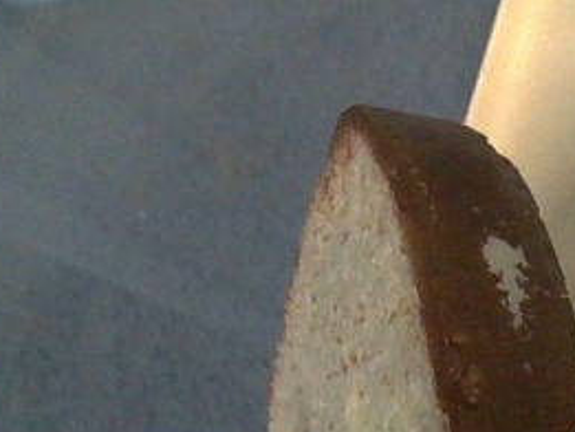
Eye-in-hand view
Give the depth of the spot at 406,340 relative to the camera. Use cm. I'd say 9.5 centimetres.
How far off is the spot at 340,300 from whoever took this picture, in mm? Roughly 130 millimetres from the viewpoint.
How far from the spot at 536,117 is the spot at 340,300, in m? The distance is about 0.221 metres.
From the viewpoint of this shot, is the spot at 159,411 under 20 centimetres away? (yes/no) No.
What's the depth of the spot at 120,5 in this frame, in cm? Roughly 65.4 centimetres.
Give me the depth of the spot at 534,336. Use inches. I'd estimate 3.5 inches.
